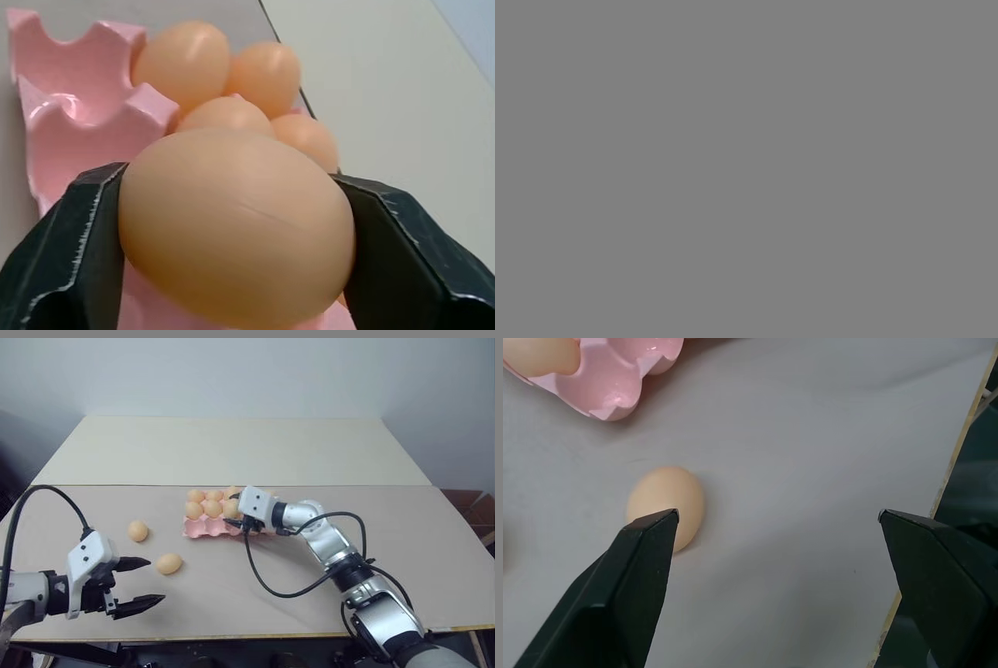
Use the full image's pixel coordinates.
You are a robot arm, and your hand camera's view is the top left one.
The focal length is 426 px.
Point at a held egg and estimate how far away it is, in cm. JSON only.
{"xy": [236, 228], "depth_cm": 7.4}
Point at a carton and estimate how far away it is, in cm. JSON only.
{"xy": [76, 106], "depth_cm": 17.3}
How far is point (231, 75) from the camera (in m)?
0.191
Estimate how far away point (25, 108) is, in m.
0.137
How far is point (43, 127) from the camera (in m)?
0.138
